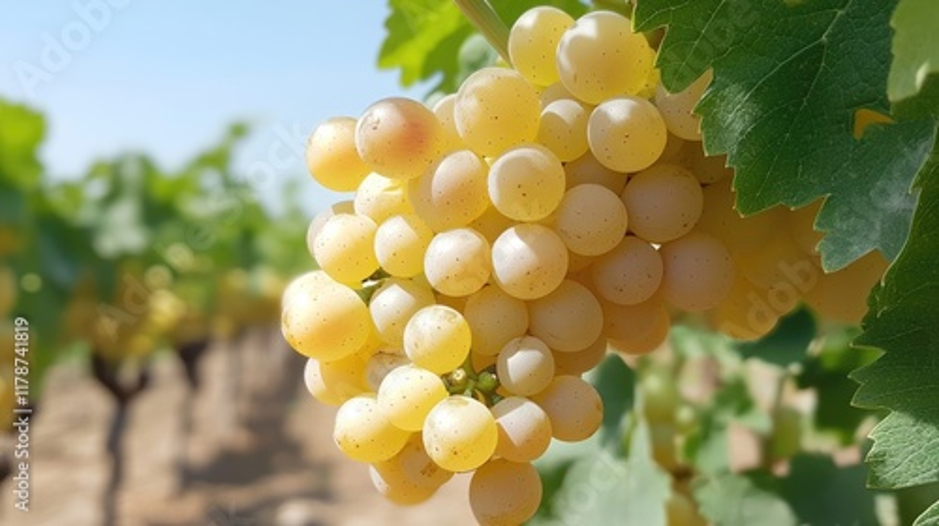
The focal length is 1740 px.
**Question:** Estimate, in the real 3D scene, the distance from the yellow-green grape @ <603, 57> to the single grape @ <399, 138>. Report lengths in m.
**Answer:** ~0.037 metres

**Question:** Camera-to-single grape @ <399, 138> range, in m?
**Answer:** ~0.293 metres

**Question:** If I drew a straight line from the spot at <367, 254> to the spot at <524, 416>, how long would it be, in m?
**Answer:** ~0.041 metres

**Question:** What's the depth to the spot at <350, 348>, in m?
**Answer:** ~0.302 metres

**Question:** Depth reading at the yellow-green grape @ <603, 57>, in m?
**Answer:** ~0.292 metres

